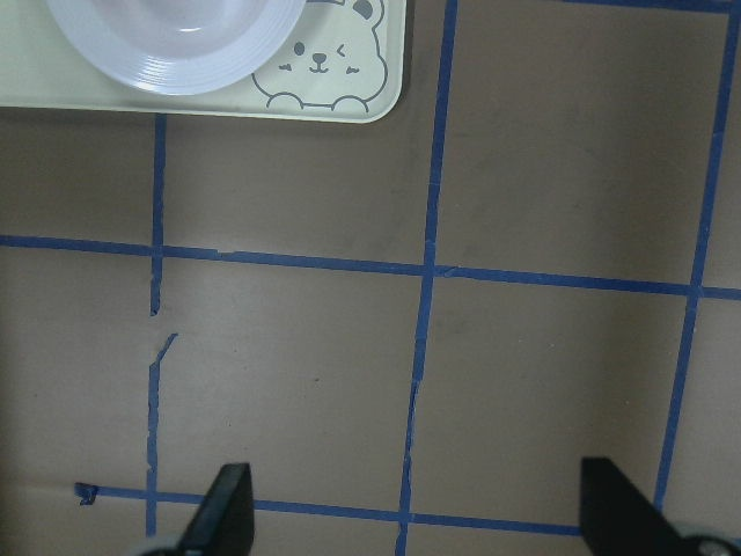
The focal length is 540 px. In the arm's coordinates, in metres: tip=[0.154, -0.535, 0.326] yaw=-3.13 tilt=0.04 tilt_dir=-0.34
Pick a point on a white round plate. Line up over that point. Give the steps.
White round plate: at (166, 46)
Spot straight below the gripper: (401, 313)
Error right in the picture: about -0.197 m
Error up in the picture: about 0.235 m
Picture right, in the arm's axes = (cos(yaw), sin(yaw)) = (cos(-3.13), sin(-3.13)) = (-1.000, -0.012)
Picture up, in the arm's axes = (-sin(yaw), cos(yaw)) = (0.012, -1.000)
Move = error right * picture right + error up * picture up = -0.197 * (-1.000, -0.012) + 0.235 * (0.012, -1.000) = (0.200, -0.233) m
Goal = tip + move = (0.154, -0.535) + (0.200, -0.233) = (0.354, -0.768) m
Distance to move = sqrt(0.200^2 + (-0.233)^2) = 0.307 m
Already lined up (within 0.02 m)? 0.307 >= 0.02, so no
